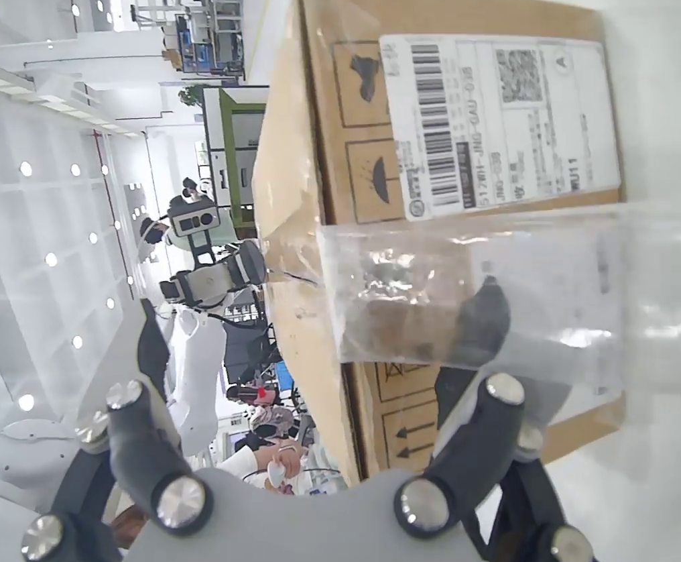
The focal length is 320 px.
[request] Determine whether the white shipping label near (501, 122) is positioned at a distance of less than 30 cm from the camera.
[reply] Yep.
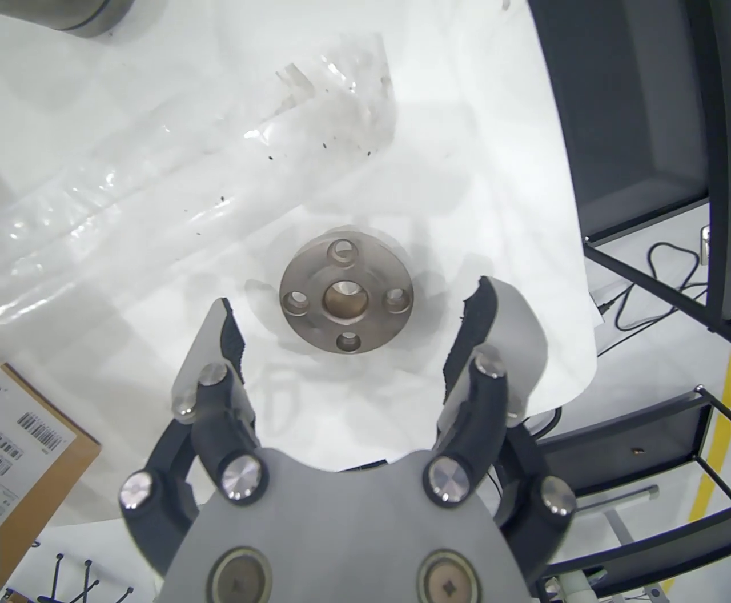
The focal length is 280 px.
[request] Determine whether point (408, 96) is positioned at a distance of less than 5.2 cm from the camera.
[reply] Nope.
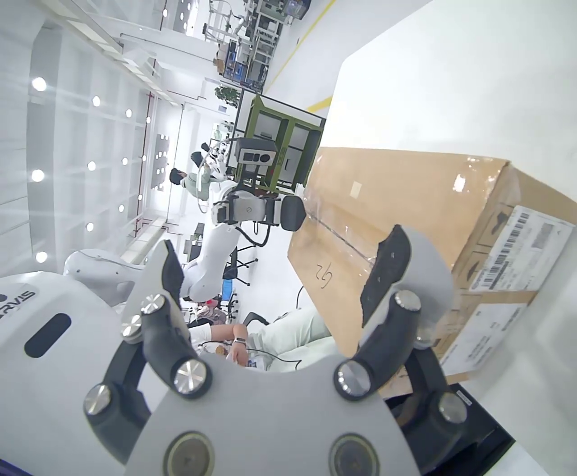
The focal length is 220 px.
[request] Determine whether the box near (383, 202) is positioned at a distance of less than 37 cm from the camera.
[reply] Yep.
